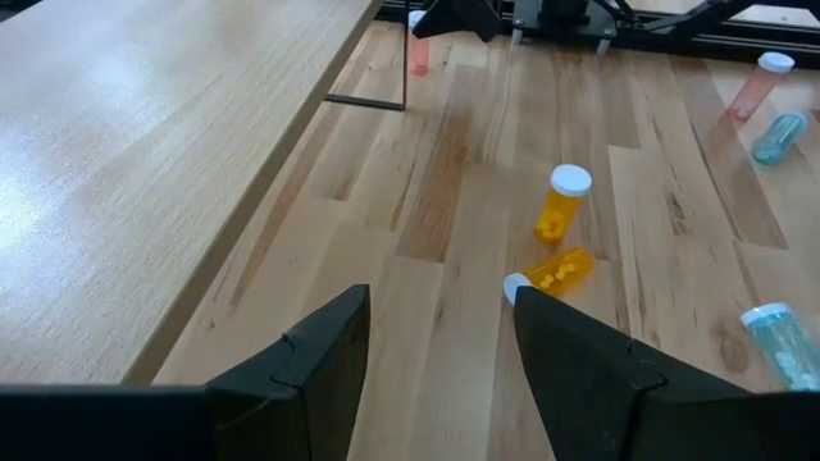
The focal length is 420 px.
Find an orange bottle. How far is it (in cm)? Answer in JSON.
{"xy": [570, 179], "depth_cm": 28.8}
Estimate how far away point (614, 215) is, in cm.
35.1
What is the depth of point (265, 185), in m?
0.169
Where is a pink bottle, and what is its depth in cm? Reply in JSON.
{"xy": [775, 63], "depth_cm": 39.6}
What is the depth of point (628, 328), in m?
0.285
